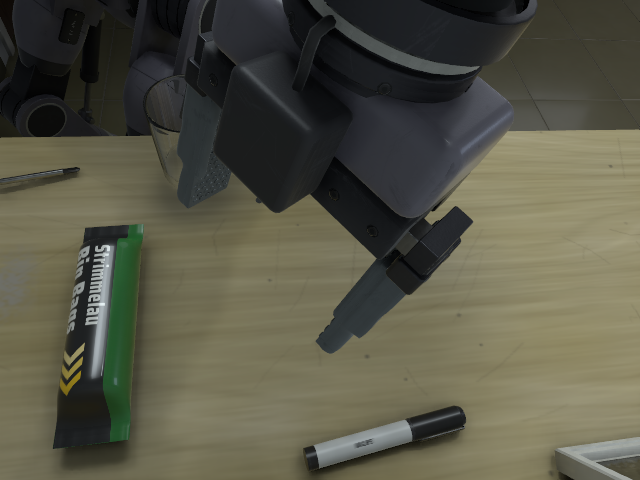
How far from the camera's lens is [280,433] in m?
0.384

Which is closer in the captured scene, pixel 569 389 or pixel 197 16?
pixel 569 389

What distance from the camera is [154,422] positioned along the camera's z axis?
37.7 cm

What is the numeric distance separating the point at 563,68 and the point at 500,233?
1890mm

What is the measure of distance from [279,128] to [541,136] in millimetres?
581

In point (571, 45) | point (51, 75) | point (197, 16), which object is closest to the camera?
point (197, 16)

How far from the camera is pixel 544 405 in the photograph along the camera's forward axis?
422mm

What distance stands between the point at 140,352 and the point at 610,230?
0.513 metres

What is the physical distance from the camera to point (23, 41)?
0.896 metres

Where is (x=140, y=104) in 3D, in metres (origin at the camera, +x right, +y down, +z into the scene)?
(-0.300, -0.227, 0.799)

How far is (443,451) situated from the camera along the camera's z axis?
0.391 meters

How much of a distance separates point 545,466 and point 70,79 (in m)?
1.805

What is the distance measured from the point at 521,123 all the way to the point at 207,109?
72.98 inches

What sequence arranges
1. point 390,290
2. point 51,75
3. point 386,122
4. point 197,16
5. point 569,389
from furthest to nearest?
point 51,75 > point 197,16 > point 569,389 > point 390,290 > point 386,122

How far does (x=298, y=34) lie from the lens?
0.129m

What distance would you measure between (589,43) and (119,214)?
7.830ft

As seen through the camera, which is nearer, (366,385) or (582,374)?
(366,385)

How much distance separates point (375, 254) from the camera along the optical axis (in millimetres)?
161

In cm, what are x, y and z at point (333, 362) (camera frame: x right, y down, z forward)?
(1.2, 10.8, 42.1)

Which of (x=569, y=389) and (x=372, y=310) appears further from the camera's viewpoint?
(x=569, y=389)

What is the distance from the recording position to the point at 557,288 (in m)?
0.492

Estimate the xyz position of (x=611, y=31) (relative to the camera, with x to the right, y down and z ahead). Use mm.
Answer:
(1378, -986, 2258)

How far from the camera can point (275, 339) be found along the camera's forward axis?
1.397 ft
